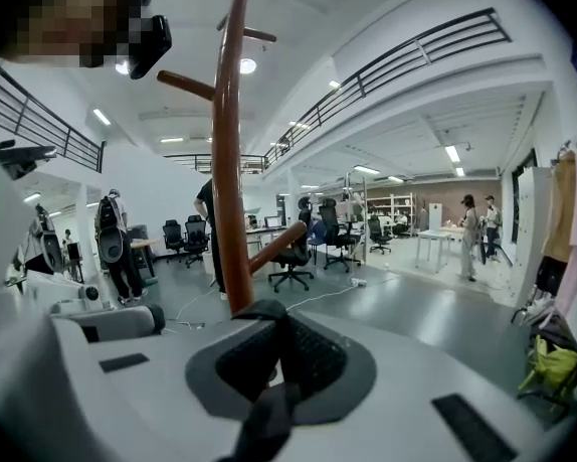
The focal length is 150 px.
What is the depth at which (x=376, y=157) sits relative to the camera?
3.882 meters

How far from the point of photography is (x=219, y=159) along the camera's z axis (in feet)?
0.469

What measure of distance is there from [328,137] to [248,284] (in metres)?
3.701

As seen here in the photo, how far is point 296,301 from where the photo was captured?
1703 mm

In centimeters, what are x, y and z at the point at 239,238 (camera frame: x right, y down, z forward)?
(-5.3, 0.7, 15.9)

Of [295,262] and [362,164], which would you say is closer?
[295,262]

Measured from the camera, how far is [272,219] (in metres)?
2.783

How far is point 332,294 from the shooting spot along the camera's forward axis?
1835mm

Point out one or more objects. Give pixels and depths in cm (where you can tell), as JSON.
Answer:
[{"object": "black strap", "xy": [263, 424]}, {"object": "pole", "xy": [228, 182], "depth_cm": 14.8}]

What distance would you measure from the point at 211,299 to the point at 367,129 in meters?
3.705

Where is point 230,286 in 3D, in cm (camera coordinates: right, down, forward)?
(-6.5, 6.3, 15.8)

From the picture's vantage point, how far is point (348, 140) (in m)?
2.837

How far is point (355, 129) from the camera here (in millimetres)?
2406

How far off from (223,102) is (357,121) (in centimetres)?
315.6

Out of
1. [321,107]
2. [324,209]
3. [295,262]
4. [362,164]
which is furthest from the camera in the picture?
[362,164]

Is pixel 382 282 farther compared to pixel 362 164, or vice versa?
pixel 362 164

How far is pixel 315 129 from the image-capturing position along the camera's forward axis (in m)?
3.420

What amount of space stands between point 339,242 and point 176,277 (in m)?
3.050
